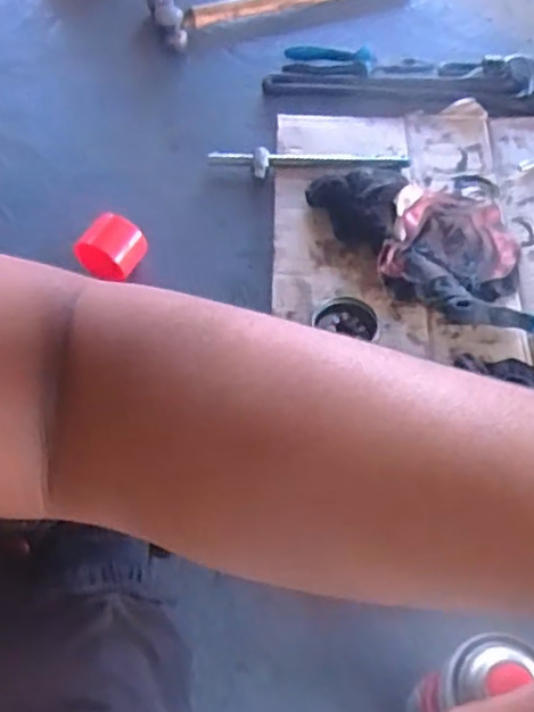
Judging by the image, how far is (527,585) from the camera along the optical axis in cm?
19.0

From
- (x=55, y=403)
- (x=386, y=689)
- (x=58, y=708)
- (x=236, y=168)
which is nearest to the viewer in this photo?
(x=55, y=403)

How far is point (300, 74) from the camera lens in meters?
0.970

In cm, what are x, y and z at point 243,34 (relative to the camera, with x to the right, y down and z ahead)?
(-3.5, -47.2, 103.9)

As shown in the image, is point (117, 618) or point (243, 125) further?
point (243, 125)

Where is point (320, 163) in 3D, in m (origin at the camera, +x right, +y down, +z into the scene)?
(0.067, -0.240, 0.891)

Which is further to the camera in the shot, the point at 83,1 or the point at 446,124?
the point at 83,1

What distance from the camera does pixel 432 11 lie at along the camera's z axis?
104.4cm

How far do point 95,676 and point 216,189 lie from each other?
0.555m

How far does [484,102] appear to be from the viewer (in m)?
0.933

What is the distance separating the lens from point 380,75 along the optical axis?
963mm

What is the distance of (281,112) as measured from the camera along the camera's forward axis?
941 millimetres

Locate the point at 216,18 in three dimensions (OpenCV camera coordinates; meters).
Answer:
(-0.074, -0.497, 1.041)

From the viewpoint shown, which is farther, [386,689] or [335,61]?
[335,61]

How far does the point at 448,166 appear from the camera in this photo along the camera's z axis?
0.884 m

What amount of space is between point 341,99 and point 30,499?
0.806 meters

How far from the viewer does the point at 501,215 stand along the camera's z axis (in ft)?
2.766

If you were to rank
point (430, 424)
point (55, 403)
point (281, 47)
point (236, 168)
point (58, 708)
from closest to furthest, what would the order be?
1. point (430, 424)
2. point (55, 403)
3. point (58, 708)
4. point (236, 168)
5. point (281, 47)

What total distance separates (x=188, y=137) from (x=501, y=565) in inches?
31.95

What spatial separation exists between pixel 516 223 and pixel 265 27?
490mm

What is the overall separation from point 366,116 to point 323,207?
0.610 ft

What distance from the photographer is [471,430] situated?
20.2cm

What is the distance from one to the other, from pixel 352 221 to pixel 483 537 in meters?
0.653
